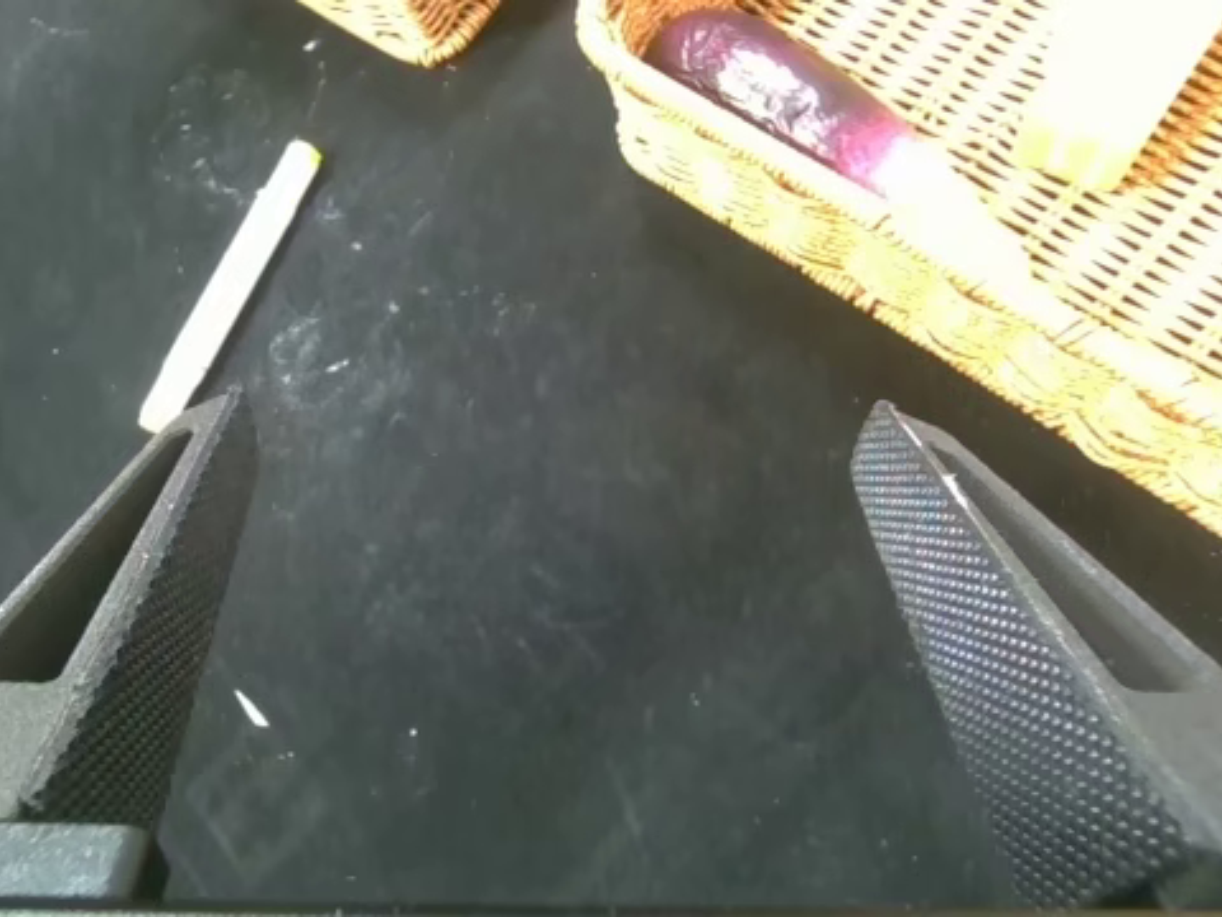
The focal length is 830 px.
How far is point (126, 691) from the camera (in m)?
0.085
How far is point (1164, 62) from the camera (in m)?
0.238
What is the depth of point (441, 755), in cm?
30.9
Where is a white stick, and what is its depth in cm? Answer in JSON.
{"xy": [271, 217], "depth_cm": 39.5}
